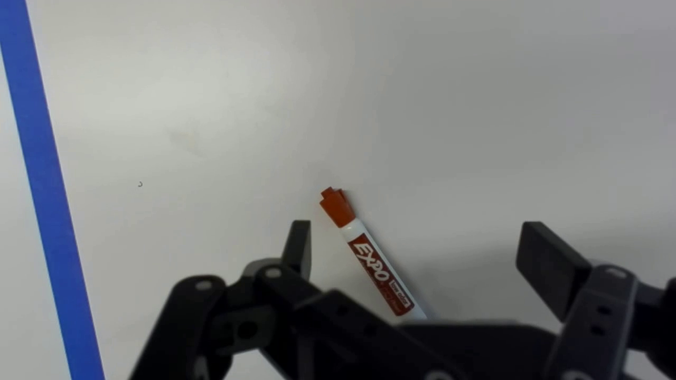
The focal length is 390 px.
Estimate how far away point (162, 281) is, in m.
0.28
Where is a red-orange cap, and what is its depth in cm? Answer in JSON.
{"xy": [334, 203], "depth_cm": 27.6}
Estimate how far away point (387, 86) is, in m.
0.28
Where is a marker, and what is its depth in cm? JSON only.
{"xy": [404, 306], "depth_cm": 28.0}
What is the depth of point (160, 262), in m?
0.28
